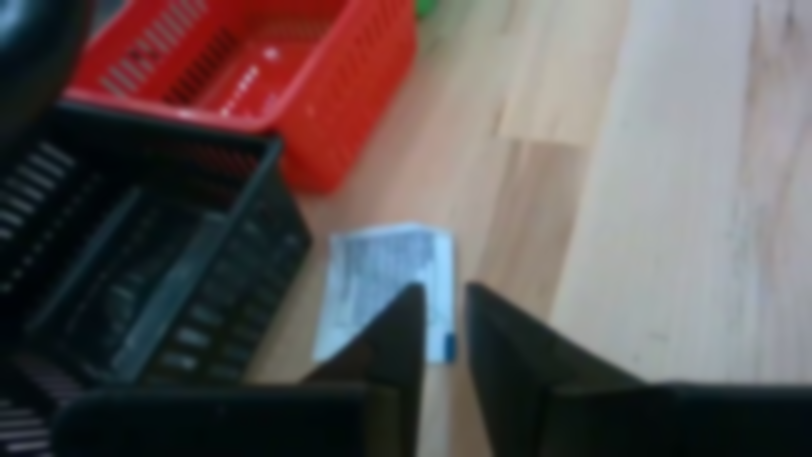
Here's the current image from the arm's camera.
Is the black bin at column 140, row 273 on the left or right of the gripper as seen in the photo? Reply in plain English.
From what I can see, left.
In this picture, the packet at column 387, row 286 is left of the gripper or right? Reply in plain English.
Left, no doubt.
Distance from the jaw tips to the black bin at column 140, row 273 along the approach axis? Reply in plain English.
Roughly 2.9 inches.
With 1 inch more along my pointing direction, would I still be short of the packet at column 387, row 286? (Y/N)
Y
